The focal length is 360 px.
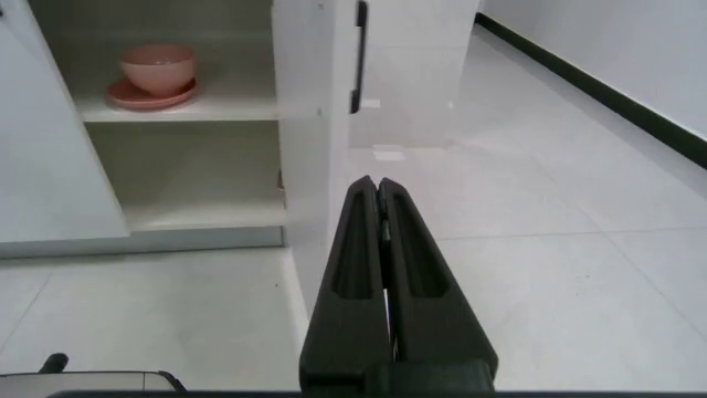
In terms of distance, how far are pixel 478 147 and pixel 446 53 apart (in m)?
0.361

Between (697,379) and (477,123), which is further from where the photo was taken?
(477,123)

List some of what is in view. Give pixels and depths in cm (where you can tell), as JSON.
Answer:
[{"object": "bowl", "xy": [158, 66], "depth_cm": 68.0}, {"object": "open cabinet door", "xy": [304, 111]}]

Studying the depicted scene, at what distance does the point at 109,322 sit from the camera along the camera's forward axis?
79.5 centimetres

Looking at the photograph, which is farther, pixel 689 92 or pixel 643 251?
pixel 689 92

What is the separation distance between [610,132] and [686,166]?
0.920 ft

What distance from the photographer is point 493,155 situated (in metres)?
1.313

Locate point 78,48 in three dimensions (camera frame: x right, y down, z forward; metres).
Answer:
(-0.699, -0.398, 0.917)

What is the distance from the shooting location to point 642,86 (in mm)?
1605

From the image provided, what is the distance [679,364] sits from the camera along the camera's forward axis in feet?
2.560

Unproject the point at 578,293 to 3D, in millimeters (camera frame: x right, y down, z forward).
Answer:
(579, 232, 900)

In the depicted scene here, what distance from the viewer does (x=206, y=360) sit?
2.444 feet

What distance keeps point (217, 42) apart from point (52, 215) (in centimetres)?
58.3

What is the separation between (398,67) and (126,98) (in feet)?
2.903

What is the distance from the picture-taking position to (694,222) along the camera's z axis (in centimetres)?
110.7

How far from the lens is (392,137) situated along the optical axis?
142.7 cm

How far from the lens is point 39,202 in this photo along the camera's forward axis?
2.500 ft

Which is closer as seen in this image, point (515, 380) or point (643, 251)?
point (515, 380)
